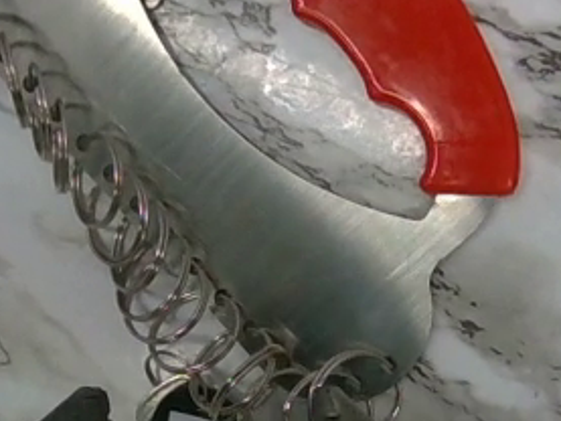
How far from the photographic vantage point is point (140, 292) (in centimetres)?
19.3

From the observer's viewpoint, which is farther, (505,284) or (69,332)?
(69,332)

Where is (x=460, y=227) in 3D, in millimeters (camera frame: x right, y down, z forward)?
(39, 4, 177)

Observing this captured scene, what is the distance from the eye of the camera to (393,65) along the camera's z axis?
0.576ft

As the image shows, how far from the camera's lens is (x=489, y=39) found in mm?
176

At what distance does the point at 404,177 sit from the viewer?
0.180 m

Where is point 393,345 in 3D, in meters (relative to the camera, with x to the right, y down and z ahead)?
(0.026, 0.031, 0.180)

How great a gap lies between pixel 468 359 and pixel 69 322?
0.098 metres

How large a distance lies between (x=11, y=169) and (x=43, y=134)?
1.3cm

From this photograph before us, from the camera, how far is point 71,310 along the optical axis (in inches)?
7.79

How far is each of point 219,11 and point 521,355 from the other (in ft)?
0.339

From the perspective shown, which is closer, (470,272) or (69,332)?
(470,272)

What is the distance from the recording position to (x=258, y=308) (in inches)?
7.37

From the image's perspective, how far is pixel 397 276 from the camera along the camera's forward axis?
18.0 cm

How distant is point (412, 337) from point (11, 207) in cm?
10.5

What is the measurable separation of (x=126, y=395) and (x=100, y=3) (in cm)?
9.6

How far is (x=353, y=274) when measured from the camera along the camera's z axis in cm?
18.2

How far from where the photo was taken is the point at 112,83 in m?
0.194

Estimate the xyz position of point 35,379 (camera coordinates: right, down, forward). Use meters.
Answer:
(-0.064, 0.044, 0.200)

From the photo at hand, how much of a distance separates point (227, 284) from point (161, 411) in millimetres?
36
